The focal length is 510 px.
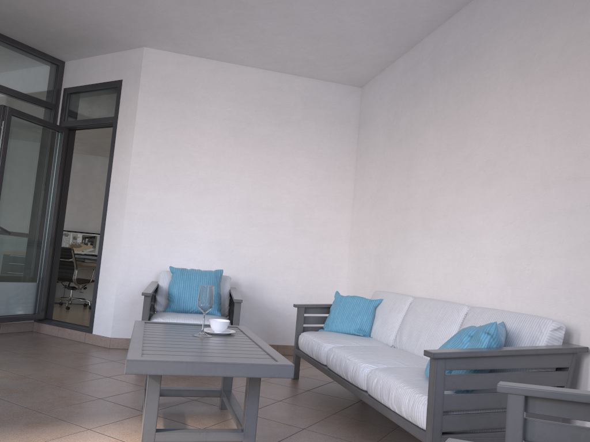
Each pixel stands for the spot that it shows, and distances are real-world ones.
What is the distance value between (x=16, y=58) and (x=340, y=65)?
3244 mm

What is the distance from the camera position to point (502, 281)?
3.03 m

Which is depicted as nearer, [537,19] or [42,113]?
[537,19]

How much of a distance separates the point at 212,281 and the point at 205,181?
1064 mm

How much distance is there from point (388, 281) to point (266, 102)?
87.9 inches

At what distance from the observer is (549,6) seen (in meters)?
2.89

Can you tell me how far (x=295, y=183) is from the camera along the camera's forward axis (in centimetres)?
531

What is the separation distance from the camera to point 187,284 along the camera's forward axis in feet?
14.8

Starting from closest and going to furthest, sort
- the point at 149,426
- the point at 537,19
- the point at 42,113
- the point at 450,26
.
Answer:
1. the point at 149,426
2. the point at 537,19
3. the point at 450,26
4. the point at 42,113

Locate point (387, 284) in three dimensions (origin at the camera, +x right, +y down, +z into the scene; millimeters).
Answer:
(810, 558, 4475)

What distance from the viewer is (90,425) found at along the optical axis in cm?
263

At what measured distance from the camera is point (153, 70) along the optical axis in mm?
4990

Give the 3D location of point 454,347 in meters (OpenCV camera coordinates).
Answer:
(0.76, 0.60, 2.42)

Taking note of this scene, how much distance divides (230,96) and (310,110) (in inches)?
33.6

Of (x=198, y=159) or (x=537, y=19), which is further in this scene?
(x=198, y=159)

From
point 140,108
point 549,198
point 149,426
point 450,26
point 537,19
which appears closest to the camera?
point 149,426

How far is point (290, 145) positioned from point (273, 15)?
149 cm

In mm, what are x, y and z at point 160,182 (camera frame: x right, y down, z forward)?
(-1302, -371, 4943)

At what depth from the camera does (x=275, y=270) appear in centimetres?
519

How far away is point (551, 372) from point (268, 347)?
4.38 feet

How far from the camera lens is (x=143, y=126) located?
493 cm

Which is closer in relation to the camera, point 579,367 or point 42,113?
point 579,367

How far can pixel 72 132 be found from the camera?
219 inches
